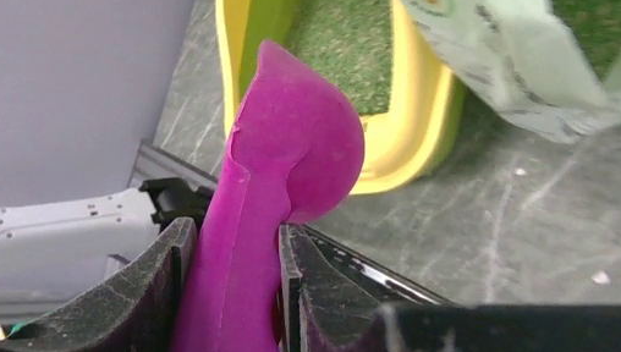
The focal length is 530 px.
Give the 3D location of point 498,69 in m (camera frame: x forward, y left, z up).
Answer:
(0.375, -0.127, 0.073)

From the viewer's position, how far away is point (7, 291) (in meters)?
0.671

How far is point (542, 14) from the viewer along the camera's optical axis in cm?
26.7

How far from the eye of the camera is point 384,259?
565 millimetres

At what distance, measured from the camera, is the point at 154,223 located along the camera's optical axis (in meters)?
0.568

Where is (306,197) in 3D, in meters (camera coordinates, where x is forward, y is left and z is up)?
(0.173, 0.002, -0.007)

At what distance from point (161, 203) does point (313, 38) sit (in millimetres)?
264

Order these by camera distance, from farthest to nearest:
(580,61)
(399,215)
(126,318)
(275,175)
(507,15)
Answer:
(399,215), (507,15), (580,61), (275,175), (126,318)

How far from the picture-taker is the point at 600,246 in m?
0.443

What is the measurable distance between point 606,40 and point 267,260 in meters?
0.329

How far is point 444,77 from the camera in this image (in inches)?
17.95

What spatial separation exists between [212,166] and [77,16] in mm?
300

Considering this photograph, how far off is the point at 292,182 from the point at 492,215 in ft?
1.234

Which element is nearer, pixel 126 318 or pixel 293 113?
pixel 126 318

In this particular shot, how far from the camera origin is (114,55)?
811 millimetres

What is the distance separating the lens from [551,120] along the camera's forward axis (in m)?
0.384

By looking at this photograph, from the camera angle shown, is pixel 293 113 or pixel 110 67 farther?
pixel 110 67

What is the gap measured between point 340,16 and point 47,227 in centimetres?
39.4

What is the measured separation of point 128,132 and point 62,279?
0.259m

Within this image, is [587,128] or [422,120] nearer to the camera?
[587,128]

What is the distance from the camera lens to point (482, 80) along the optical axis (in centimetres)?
41.4

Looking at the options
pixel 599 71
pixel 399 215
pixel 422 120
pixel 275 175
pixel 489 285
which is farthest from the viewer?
pixel 399 215

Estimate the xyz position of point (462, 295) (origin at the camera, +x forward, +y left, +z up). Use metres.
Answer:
(0.508, -0.140, -0.110)
